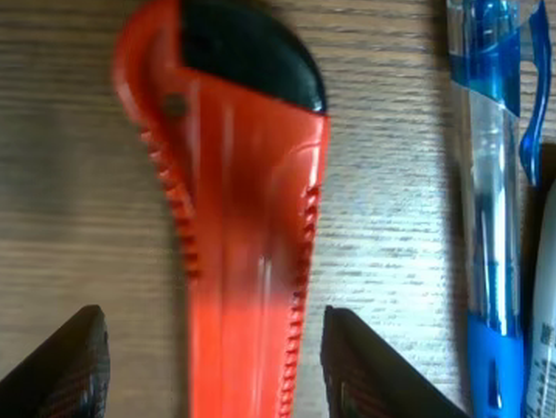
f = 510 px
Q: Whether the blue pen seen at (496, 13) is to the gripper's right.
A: Yes
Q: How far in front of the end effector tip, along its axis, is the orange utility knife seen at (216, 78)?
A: 1.1 centimetres
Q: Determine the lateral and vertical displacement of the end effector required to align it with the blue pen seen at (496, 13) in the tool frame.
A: 4.9 centimetres right / 5.6 centimetres up
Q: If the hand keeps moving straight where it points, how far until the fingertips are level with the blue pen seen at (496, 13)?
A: 1.8 centimetres
